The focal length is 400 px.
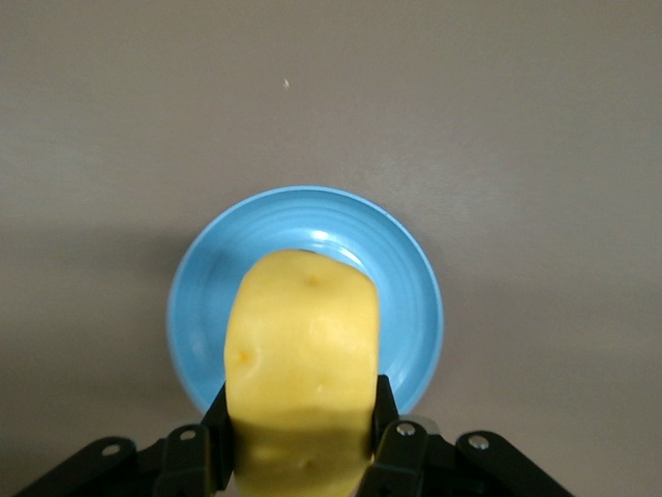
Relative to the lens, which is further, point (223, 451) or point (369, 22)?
point (369, 22)

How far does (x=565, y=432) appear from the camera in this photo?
0.317m

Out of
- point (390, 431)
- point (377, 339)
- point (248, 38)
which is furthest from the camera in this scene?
point (248, 38)

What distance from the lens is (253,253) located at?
300 millimetres

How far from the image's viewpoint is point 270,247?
0.984 ft

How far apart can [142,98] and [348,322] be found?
26.3 cm

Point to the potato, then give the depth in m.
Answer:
(299, 342), 0.126 m

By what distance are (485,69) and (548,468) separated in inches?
12.52

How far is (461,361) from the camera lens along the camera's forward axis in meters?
0.313

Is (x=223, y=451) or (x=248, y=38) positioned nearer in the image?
(x=223, y=451)

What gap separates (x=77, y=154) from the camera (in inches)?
11.83

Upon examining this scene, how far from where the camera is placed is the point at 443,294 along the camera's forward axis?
1.018ft

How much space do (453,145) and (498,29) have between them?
9.3 cm

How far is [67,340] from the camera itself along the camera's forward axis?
0.308m

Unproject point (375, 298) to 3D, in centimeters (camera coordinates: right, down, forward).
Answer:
(1.6, 1.8, 14.8)

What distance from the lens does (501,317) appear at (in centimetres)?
31.2

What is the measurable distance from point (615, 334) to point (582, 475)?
11.7cm

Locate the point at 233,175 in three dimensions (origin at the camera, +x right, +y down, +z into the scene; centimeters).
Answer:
(-7.6, -5.7, 30.3)
